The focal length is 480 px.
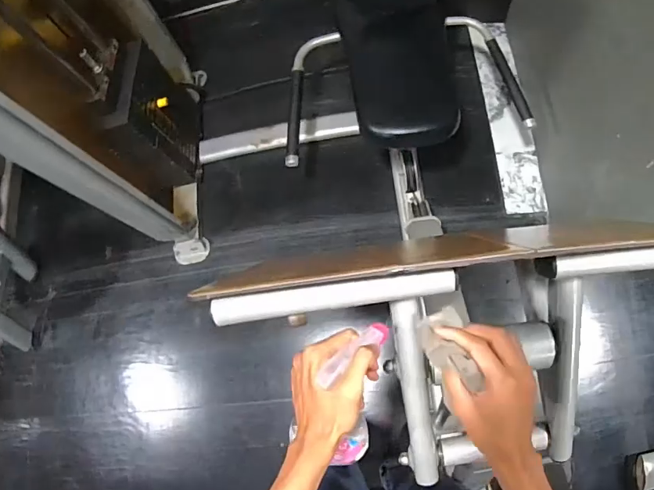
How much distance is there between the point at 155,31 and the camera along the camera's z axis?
3.784 ft

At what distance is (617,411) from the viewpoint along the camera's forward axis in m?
1.167

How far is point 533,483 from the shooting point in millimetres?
374

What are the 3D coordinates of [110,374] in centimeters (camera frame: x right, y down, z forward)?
(-71.1, 38.2, 139.9)

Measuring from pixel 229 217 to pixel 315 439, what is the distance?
1142 millimetres

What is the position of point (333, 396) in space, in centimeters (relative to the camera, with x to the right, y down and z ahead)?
(0.4, 13.1, 40.4)

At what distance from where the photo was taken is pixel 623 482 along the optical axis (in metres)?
1.101

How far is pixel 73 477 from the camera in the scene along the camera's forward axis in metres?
1.326

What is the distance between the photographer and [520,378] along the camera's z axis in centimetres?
39.6

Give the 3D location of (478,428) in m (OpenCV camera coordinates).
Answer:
(0.137, 0.166, 0.400)

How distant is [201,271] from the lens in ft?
4.600

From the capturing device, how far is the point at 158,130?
1148mm

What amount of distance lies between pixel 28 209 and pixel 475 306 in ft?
4.890

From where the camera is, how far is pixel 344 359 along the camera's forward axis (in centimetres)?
41.7
